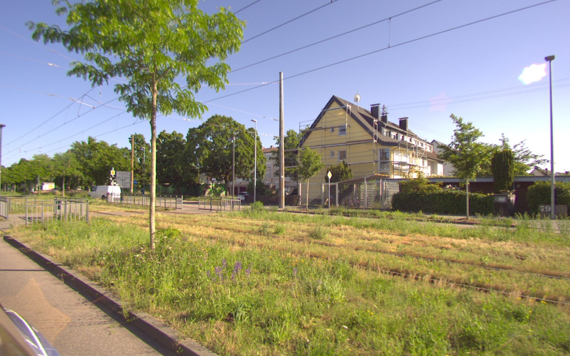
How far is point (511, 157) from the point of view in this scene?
22052mm

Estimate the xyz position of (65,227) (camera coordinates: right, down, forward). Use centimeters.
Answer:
(-639, 142, 909)

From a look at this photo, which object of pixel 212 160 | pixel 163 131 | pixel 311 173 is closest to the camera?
pixel 311 173

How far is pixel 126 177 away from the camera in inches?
1951

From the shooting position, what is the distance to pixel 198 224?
12.1 m

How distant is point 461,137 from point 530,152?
22.8 metres

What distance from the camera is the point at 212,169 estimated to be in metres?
46.9

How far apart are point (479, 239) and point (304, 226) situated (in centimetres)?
528

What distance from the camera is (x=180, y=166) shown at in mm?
44906

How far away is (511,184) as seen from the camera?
2201cm

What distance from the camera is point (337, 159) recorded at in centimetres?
3487

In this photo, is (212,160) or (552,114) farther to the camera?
(212,160)

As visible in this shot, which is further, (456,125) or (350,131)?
(350,131)

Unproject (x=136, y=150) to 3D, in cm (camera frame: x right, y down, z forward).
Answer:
(-2939, -527, 6218)

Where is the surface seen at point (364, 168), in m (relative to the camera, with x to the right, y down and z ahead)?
(8.24, -0.92, 32.60)

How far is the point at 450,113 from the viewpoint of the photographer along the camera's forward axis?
16943 mm

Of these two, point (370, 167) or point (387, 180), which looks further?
point (370, 167)

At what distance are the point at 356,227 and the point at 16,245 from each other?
9837mm

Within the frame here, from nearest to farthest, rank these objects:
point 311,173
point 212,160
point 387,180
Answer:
point 311,173, point 387,180, point 212,160

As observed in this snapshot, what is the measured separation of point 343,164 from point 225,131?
67.5 feet

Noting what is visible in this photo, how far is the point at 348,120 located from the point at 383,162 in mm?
5780

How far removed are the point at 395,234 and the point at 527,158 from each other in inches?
1259

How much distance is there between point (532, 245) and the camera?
23.7 feet
